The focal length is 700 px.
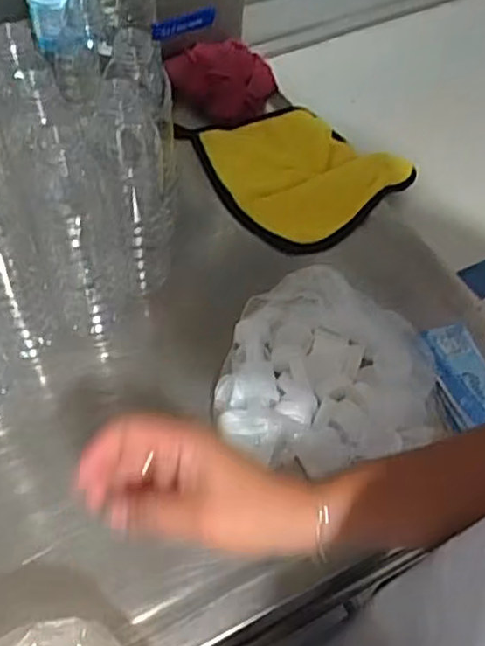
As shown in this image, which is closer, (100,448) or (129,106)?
(100,448)

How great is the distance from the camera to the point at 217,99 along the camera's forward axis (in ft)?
2.620

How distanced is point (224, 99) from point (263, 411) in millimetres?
412

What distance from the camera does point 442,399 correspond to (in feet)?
1.940

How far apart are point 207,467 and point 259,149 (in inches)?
18.67

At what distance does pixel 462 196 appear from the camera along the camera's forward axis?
2.866ft

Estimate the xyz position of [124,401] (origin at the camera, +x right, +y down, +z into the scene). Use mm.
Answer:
(-100, 67, 586)

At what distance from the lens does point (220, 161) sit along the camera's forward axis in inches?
29.70

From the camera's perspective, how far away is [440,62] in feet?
3.358

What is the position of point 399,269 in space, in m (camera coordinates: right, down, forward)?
(0.161, -0.054, 0.730)

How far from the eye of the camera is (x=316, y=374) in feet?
1.917

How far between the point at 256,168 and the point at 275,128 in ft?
0.210

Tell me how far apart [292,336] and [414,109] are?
545 mm

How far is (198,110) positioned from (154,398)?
0.380 m

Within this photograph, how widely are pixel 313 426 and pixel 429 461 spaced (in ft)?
0.497

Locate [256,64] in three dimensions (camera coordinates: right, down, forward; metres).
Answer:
(0.015, -0.301, 0.834)

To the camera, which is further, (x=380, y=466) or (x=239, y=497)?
(x=380, y=466)

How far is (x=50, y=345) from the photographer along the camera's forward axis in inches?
24.11

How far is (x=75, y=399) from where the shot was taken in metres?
0.594

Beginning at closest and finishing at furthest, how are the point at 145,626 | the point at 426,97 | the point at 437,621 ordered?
the point at 437,621, the point at 145,626, the point at 426,97

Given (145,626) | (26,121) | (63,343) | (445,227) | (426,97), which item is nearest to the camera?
(145,626)

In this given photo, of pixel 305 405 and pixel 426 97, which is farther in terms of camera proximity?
pixel 426 97

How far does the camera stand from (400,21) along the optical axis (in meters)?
0.995
